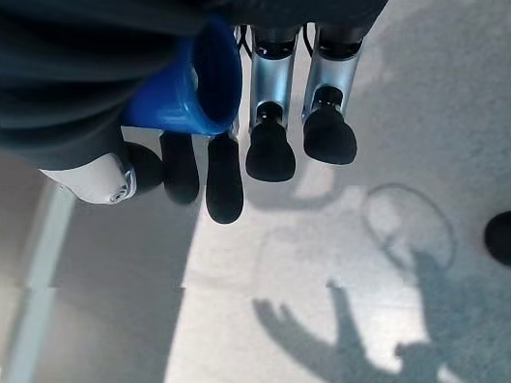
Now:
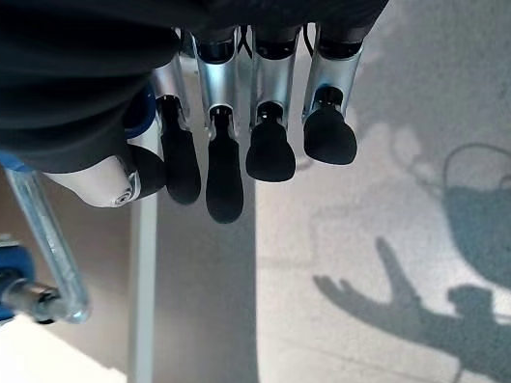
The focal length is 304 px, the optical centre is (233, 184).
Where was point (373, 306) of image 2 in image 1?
[307, 344]
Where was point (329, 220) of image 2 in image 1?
[279, 243]
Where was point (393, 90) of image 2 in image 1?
[372, 122]
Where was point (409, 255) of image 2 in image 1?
[353, 297]
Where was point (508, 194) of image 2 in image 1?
[463, 255]
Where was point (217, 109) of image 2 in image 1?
moved
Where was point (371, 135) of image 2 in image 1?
hidden
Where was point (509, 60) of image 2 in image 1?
[490, 120]
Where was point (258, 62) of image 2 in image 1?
on the gripper
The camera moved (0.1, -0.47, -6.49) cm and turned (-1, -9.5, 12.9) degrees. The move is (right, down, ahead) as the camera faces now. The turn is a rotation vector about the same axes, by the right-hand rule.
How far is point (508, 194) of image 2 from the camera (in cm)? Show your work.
Same point in image 1: (463, 255)
Lens distortion: small
Without the rotation = (463, 255) rotated by (1, 9.5, -12.9) degrees = (565, 193)
Shift in x = 565 - 508 = 57 px
Pixels from centre = 565 - 233 = 332 px
Depth = (focal length * move right - pixels from centre * move ahead) / shift = (304 * 0.1 - 332 * (-6.49)) / 57 = (30.4 - (-2154.68)) / 57 = 2185.08 / 57 = 38.3 cm
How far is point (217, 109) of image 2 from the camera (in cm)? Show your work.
Same point in image 1: it moved, so can't triangulate
Depth ~ 12.6 cm
